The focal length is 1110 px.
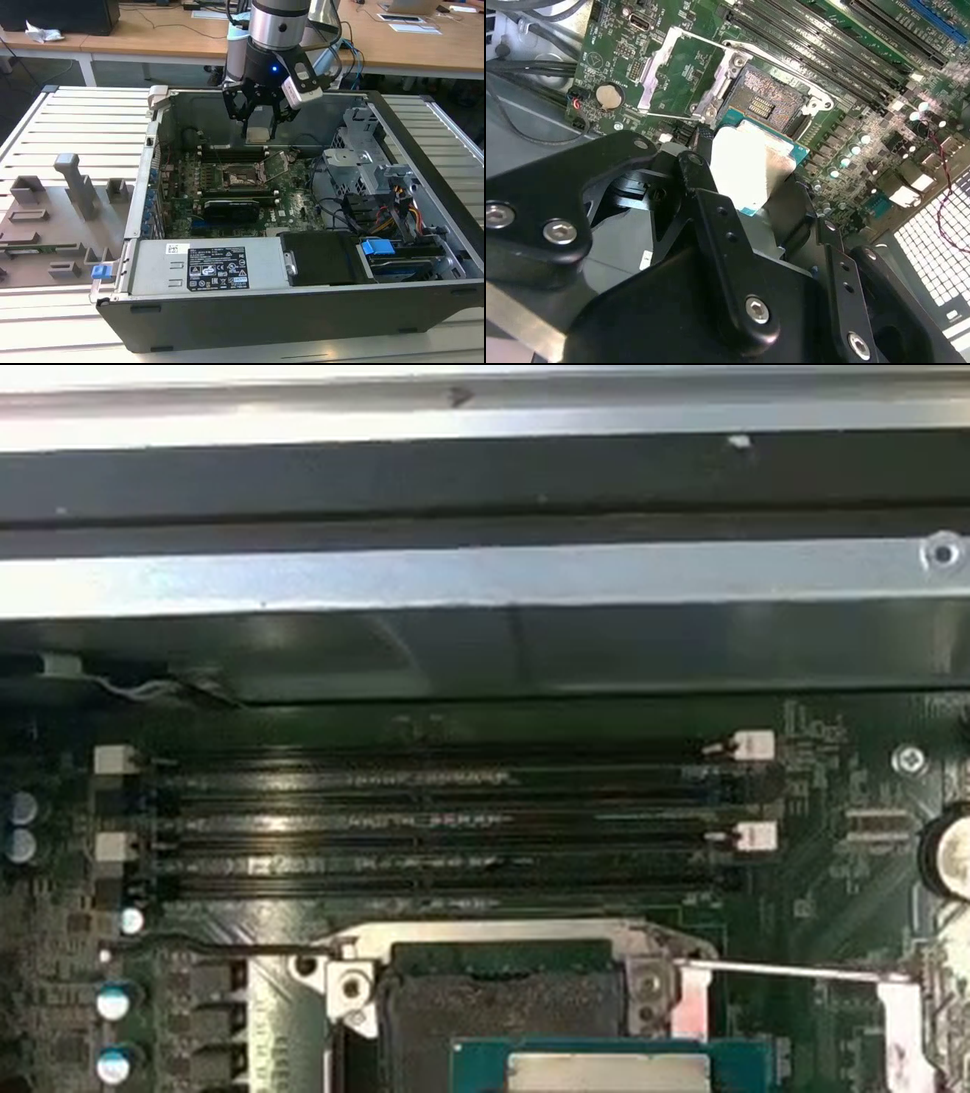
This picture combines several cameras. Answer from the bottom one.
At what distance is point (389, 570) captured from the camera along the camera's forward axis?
0.403ft

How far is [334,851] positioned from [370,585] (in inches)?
6.08

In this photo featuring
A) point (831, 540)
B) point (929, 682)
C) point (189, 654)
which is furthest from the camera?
point (929, 682)

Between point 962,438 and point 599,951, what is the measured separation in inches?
6.60

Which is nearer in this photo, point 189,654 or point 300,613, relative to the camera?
point 300,613

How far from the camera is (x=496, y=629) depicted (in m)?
0.190

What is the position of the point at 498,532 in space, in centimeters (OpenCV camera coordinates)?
(0.2, -2.1, 12.3)

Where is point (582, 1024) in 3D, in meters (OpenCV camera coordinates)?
(0.023, 0.069, 0.258)

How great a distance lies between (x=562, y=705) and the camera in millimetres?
268

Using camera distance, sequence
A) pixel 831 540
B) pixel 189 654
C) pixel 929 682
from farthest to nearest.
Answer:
pixel 929 682
pixel 189 654
pixel 831 540

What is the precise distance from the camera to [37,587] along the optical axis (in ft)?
0.411

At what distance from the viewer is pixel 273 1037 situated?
0.874 feet

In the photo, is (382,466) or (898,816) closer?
(382,466)

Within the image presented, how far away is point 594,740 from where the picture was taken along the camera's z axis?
266 mm

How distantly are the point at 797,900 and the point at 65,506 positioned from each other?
0.193 metres

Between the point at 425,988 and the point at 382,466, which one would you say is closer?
the point at 382,466

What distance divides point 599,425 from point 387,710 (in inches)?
3.80

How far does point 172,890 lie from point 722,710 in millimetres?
140

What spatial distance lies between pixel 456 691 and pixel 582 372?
0.324 feet

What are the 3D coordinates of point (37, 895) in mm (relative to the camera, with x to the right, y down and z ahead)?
(-109, 41, 274)

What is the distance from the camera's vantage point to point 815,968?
25.9 cm

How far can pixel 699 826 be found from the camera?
261 mm

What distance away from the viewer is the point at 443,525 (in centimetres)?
12.3
